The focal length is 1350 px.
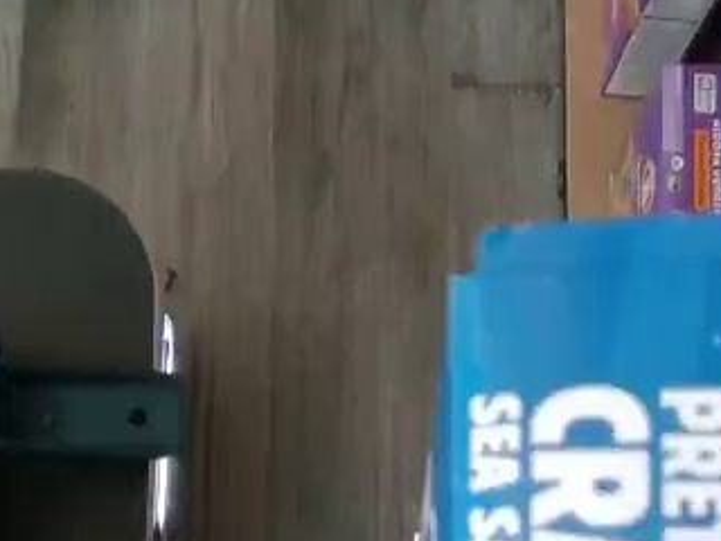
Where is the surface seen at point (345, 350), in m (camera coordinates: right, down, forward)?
(-0.012, 0.062, 1.052)

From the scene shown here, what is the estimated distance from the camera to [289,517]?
1.012m

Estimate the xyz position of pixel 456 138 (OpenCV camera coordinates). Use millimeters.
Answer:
(78, -107, 1106)

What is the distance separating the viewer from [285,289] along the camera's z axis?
1.066 metres

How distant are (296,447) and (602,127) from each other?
337mm

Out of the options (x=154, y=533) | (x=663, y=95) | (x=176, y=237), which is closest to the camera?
(x=154, y=533)

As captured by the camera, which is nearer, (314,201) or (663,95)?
(663,95)

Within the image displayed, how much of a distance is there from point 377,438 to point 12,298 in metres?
0.386

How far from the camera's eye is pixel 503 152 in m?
1.103

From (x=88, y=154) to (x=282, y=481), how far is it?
0.994 feet

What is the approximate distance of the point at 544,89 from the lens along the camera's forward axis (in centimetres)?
112.0

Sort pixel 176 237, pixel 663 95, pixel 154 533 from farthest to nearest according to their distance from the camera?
pixel 176 237, pixel 663 95, pixel 154 533

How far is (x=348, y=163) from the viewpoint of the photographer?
109.8 cm

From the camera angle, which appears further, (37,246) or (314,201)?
(314,201)

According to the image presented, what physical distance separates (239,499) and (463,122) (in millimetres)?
352

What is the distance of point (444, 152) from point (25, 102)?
334 millimetres

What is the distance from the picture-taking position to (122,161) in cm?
109.7

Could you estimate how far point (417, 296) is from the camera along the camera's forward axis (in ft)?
3.495

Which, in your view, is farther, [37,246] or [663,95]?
[663,95]

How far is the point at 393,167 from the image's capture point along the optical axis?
3.602 ft

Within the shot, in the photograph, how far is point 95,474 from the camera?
0.686 metres

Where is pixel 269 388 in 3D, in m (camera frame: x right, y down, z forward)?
(-0.070, 0.091, 1.042)

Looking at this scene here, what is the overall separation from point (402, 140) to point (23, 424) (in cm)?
51.2
